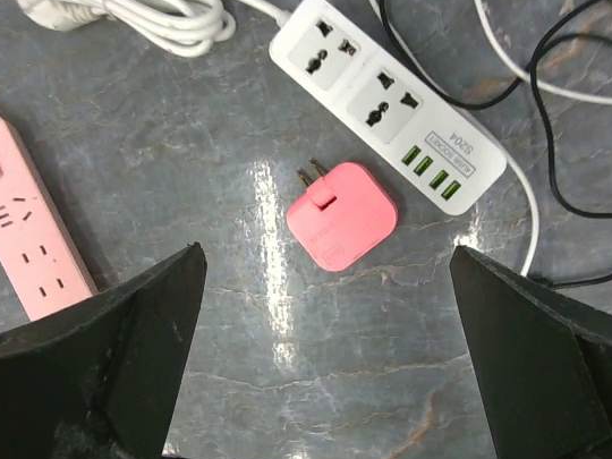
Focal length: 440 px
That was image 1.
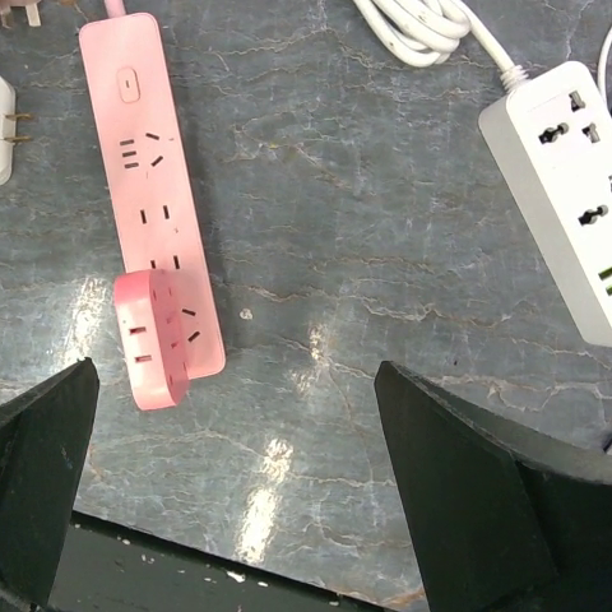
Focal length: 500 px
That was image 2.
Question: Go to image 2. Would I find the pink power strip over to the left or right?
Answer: left

